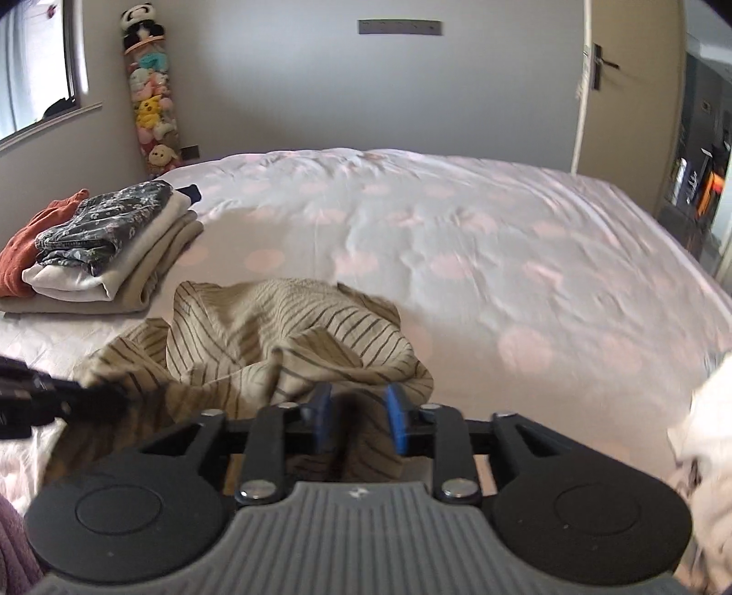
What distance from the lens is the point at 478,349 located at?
383mm

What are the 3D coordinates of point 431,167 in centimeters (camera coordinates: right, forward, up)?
(20.1, 91.6, 39.8)

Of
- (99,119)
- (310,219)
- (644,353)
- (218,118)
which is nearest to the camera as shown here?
(644,353)

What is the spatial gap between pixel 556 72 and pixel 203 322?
192.1cm

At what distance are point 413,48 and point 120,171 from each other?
1.750 m

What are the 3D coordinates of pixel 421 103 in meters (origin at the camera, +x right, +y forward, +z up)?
(0.310, 1.529, 1.049)

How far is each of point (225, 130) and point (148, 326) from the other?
1.844 m

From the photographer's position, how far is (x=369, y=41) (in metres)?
1.358

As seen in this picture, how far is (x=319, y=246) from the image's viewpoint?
1.856 feet

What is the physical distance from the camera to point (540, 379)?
34.1 centimetres

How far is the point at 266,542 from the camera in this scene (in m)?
0.042

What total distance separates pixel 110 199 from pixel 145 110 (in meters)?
1.523

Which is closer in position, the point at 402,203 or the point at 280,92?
the point at 402,203

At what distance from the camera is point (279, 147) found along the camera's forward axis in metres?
1.784

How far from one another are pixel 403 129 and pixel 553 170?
0.928m

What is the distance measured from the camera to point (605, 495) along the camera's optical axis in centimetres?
4.5

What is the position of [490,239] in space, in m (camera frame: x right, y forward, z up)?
(0.231, 0.575, 0.119)

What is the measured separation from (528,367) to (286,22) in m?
1.936

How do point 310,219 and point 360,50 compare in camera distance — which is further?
point 360,50

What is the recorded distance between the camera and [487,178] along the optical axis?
33.21 inches

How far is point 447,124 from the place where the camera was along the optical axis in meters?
1.574

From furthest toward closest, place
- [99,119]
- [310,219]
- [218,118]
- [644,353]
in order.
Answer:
[218,118], [99,119], [310,219], [644,353]
